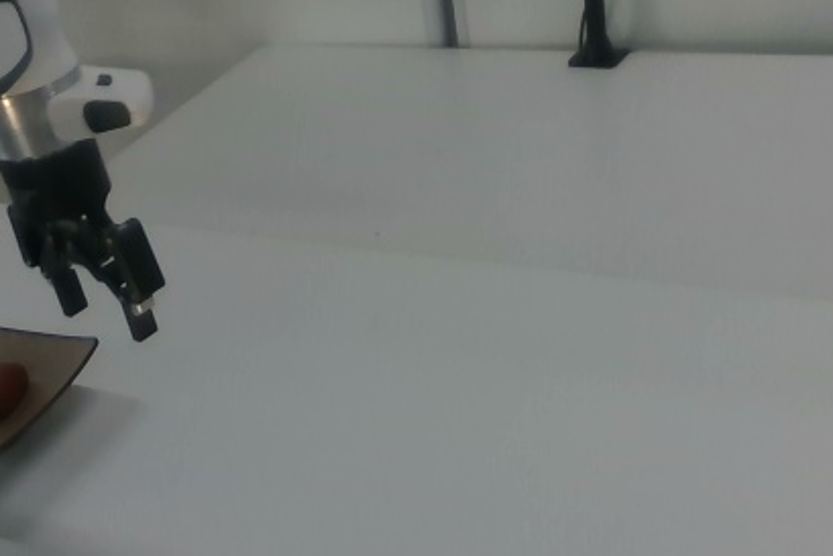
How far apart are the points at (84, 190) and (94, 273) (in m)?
0.07
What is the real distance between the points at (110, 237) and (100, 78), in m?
0.12
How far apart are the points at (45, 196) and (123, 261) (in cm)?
7.4
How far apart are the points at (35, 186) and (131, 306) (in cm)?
11.9
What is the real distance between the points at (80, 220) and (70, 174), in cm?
4.1
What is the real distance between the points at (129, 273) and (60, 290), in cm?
12.3
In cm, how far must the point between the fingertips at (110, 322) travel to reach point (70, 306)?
4.5
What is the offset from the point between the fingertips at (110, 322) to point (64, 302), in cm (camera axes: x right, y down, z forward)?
-4.2, -1.7, 1.5
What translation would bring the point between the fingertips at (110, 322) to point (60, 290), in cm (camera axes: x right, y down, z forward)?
-4.4, -2.7, 0.9
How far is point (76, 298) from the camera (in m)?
1.04
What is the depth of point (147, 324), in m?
0.97
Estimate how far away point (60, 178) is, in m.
0.91
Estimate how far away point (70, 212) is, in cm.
92.2
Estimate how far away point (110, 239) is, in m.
0.92
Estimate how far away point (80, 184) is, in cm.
91.9
